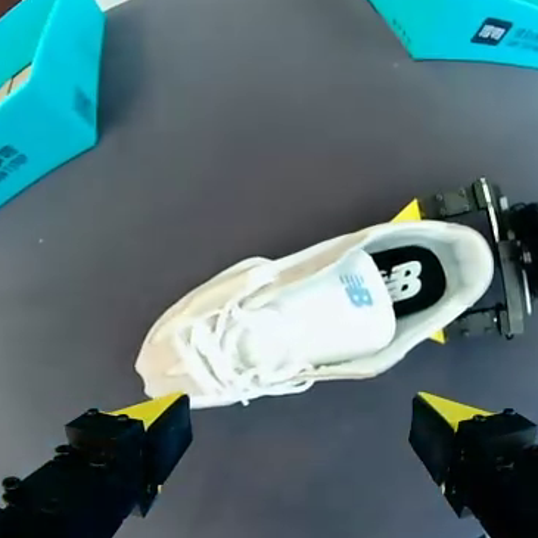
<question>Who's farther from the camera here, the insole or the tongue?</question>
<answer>the insole</answer>
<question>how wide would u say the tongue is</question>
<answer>5.5 cm</answer>
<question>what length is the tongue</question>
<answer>10.2 cm</answer>
